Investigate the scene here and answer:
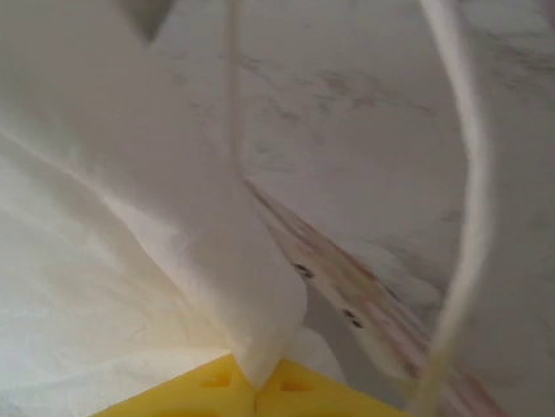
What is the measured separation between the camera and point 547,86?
1.270 ft

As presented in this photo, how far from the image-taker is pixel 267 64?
1.802 feet

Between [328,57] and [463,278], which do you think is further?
[328,57]

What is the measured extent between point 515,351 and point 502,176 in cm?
12.3

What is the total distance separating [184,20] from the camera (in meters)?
0.657

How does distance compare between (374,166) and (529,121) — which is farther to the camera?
(374,166)

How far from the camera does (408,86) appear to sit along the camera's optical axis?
0.449 metres

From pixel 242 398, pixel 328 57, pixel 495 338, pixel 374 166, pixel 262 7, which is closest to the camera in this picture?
pixel 242 398

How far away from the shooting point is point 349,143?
0.459 m

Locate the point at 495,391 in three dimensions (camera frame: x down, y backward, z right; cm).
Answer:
(11.6, -33.7, 13.8)

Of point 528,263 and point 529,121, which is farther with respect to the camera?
point 529,121

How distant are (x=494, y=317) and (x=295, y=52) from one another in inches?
12.73

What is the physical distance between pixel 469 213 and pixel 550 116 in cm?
9.1

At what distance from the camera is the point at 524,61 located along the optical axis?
403 millimetres

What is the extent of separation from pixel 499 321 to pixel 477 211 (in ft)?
0.256

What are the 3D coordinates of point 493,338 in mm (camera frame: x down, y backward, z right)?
(85, -348, 142)

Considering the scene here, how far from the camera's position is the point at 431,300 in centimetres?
37.7

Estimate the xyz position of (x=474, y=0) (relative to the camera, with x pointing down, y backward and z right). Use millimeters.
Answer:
(-181, -445, 171)

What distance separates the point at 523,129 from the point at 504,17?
0.107m

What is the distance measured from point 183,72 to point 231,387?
586 millimetres

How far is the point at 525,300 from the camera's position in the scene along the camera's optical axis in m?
0.346

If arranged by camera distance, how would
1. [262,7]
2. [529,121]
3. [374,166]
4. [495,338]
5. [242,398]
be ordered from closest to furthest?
[242,398] → [495,338] → [529,121] → [374,166] → [262,7]

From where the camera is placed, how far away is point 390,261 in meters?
0.402
